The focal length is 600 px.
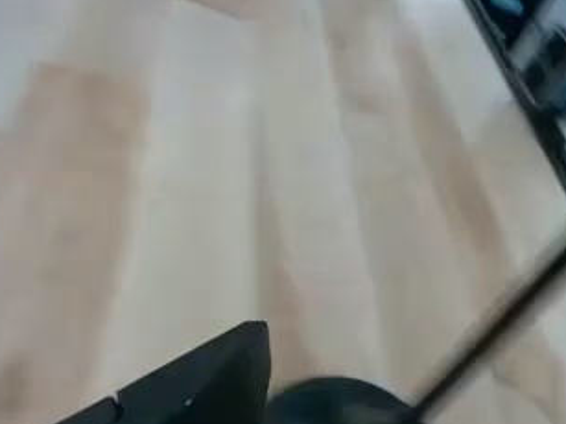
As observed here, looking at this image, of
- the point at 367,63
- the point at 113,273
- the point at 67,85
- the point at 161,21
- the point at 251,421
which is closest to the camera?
the point at 251,421

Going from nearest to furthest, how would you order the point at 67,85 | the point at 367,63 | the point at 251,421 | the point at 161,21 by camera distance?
the point at 251,421 < the point at 67,85 < the point at 161,21 < the point at 367,63

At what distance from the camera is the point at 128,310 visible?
0.219 meters

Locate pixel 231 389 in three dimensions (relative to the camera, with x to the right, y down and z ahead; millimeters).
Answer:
(-7, 26, 88)

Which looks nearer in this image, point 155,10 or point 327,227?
point 327,227

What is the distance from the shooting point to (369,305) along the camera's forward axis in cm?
26.8

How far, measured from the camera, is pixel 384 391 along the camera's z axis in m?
0.224

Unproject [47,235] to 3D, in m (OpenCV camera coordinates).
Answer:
(-0.081, 0.009, 0.228)

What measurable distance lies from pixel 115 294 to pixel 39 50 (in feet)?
0.442

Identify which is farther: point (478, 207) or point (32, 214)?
point (478, 207)

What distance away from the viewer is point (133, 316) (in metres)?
0.218

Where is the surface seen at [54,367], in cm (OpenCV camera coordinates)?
(-6.8, 4.8, 19.5)

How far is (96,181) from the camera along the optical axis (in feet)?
0.837

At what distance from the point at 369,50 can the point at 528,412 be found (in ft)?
0.977

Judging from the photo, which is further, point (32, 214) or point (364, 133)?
point (364, 133)

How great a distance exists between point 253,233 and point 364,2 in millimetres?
325

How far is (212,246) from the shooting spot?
255mm

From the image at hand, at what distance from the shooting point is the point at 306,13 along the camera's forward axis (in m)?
0.453

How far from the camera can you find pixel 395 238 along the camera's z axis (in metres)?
0.310

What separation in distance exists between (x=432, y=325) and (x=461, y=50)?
1.187 ft

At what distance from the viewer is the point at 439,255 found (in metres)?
0.316

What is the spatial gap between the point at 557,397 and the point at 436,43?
35.7cm

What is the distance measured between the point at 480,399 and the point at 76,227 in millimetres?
181
